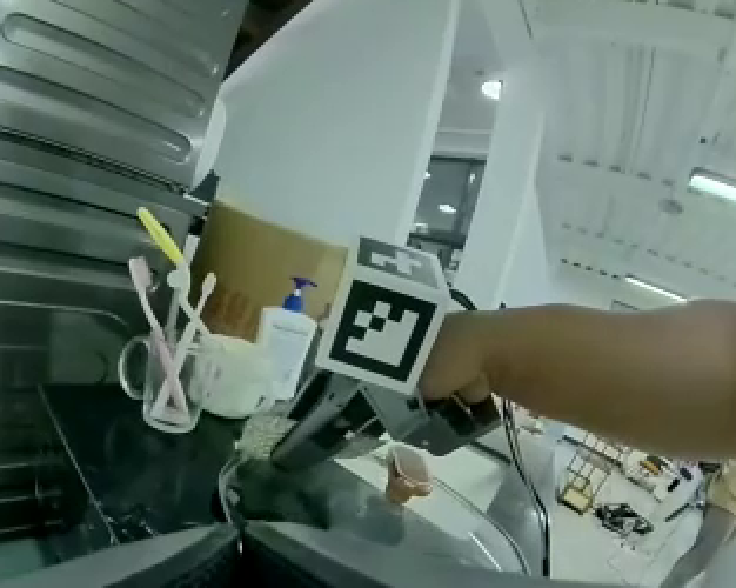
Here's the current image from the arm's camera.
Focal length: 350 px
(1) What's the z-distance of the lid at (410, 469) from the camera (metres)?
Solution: Measured from the camera, the lid at (410, 469) is 0.292 meters away.
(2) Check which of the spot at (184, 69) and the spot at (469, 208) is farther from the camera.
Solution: For the spot at (184, 69) versus the spot at (469, 208), the deeper object is the spot at (469, 208).
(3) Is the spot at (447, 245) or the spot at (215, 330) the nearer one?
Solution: Of the spot at (447, 245) and the spot at (215, 330), nearest the camera position is the spot at (215, 330).
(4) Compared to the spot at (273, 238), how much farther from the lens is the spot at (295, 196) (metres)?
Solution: Measured from the camera, the spot at (295, 196) sits behind the spot at (273, 238) by 0.801 meters.
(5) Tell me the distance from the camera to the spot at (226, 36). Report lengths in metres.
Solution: The spot at (226, 36) is at a depth of 0.652 meters.
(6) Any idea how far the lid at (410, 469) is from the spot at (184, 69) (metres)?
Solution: The lid at (410, 469) and the spot at (184, 69) sit about 0.760 meters from each other.
